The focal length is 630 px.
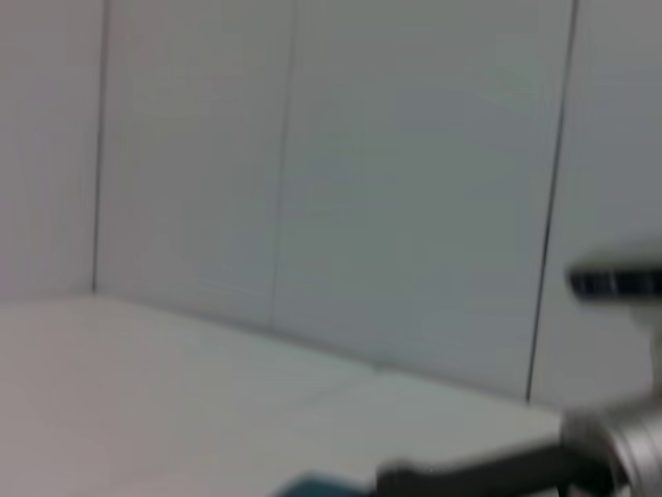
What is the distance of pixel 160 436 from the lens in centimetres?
55.9

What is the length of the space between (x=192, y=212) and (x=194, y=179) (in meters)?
0.053

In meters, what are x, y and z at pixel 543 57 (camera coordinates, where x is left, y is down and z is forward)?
(-0.247, -0.220, 0.717)

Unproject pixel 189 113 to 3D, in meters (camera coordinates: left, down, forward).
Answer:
(0.215, -0.222, 1.009)

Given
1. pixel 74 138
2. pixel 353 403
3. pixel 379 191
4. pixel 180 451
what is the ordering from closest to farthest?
pixel 180 451 < pixel 353 403 < pixel 379 191 < pixel 74 138

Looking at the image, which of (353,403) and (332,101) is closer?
(353,403)

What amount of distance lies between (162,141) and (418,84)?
1.499 feet

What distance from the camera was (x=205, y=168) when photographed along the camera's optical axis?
996 millimetres

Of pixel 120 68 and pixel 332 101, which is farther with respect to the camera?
pixel 120 68

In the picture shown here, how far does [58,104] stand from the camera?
103.7cm

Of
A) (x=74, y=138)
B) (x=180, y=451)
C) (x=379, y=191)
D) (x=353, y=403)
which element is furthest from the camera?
(x=74, y=138)

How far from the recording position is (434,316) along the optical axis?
79.7 centimetres

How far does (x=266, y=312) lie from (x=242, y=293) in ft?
0.171

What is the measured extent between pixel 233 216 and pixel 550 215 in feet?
1.544

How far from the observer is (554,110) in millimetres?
711

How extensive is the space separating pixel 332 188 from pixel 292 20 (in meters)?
0.251

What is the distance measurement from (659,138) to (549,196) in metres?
0.122

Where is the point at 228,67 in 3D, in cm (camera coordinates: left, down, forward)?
(14.7, -28.2, 96.5)

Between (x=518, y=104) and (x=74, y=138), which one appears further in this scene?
(x=74, y=138)

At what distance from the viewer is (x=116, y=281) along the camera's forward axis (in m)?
1.116

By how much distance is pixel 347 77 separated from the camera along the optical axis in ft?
2.804

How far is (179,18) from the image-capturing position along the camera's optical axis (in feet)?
3.319

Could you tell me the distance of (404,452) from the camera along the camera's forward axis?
56.9cm
